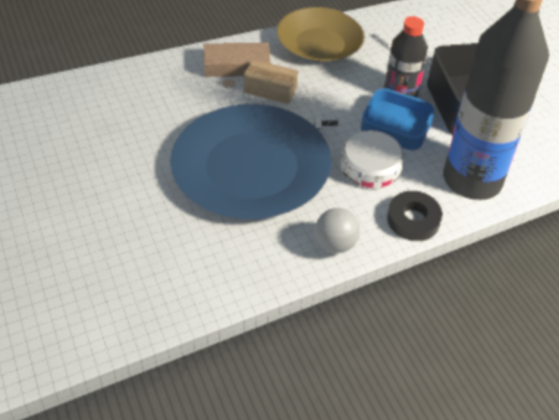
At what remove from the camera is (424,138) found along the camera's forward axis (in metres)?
1.089

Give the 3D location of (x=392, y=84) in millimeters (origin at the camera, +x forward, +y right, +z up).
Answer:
(1122, 169, 189)

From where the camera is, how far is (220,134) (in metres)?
1.077

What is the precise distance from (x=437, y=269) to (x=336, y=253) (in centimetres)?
97.7

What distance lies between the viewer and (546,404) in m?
1.638

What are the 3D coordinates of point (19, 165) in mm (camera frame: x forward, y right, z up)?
(1038, -335, 61)

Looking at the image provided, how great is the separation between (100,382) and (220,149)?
348 millimetres

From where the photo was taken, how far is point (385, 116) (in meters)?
1.119

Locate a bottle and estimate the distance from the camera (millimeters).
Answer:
[498,99], 882 millimeters

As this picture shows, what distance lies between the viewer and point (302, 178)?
1.027 m

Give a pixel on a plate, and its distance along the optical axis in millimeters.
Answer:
[251,160], 1051 millimeters

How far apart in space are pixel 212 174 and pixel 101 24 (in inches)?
61.75

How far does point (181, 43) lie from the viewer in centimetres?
238.6

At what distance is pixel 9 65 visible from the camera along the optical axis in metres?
2.285

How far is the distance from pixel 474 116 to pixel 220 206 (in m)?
0.341

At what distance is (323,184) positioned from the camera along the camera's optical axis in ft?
3.310
